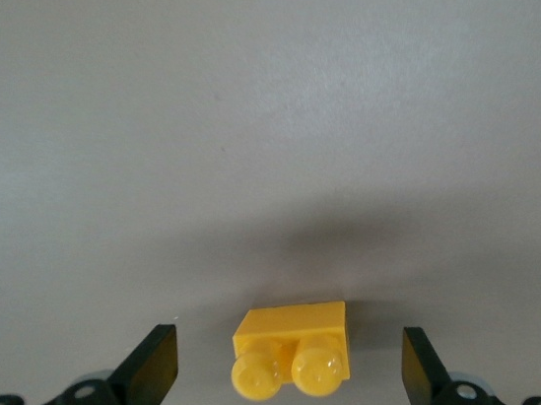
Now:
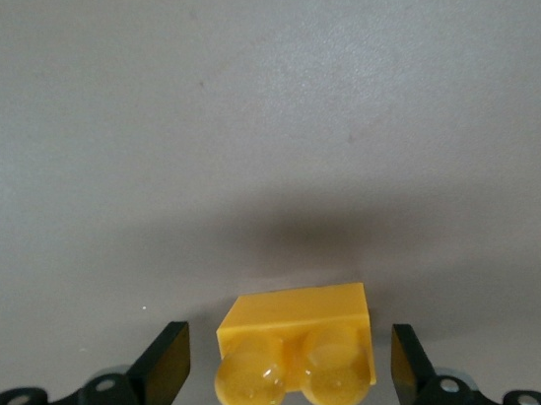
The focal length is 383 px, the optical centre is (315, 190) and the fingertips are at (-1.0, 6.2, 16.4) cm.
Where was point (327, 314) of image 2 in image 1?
[314, 326]
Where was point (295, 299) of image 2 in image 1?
[291, 314]
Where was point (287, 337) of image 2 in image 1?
[284, 342]
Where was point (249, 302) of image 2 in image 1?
[257, 314]
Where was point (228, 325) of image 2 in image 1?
[240, 333]
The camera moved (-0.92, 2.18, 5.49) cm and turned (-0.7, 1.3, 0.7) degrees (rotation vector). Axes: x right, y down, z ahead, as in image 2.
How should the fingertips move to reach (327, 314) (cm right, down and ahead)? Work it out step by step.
In image 1: (314, 326)
Lens distortion: small
Without the rotation = (314, 326) rotated by (0.7, -1.3, -0.7) degrees = (307, 321)
Shift in x = 307 − 327 = -20 px
Pixels from centre = 307 − 315 = -8 px
Depth = (focal length × move right − pixels from centre × move ahead) ÷ shift = (383 × (-0.92) − (-8) × 5.49) ÷ (-20) = (-352.36 − (-43.92)) ÷ (-20) = -308.44 ÷ (-20) = 15.4 cm
Right of the camera = (x − centre x) × depth ÷ focal length = (327 − 315) × 15.4 ÷ 383 = 0.5 cm
Down from the camera = (y − centre y) × depth ÷ focal length = (314 − 190) × 15.4 ÷ 383 = 5.0 cm
Offset = (right, down, depth) − fingertips = (0.5, 5.0, 15.4) − (-1.0, 6.2, 16.4) = (1.5, -1.2, -1.0) cm
Between the fingers? maybe
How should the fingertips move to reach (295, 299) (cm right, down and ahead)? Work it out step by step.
In image 1: (291, 314)
Lens distortion: small
Without the rotation = (291, 314) rotated by (0.7, -1.3, -0.7) degrees = (284, 309)
Shift in x = 284 − 295 = -11 px
Pixels from centre = 284 − 315 = -31 px
Depth = (focal length × move right − pixels from centre × move ahead) ÷ shift = (383 × (-0.92) − (-31) × 5.49) ÷ (-11) = (-352.36 − (-170.19)) ÷ (-11) = -182.17 ÷ (-11) = 16.6 cm
Right of the camera = (x − centre x) × depth ÷ focal length = (295 − 315) × 16.6 ÷ 383 = -0.9 cm
Down from the camera = (y − centre y) × depth ÷ focal length = (299 − 190) × 16.6 ÷ 383 = 4.7 cm
Offset = (right, down, depth) − fingertips = (-0.9, 4.7, 16.6) − (-1.0, 6.2, 16.4) = (0.1, -1.5, 0.2) cm
Between the fingers? maybe
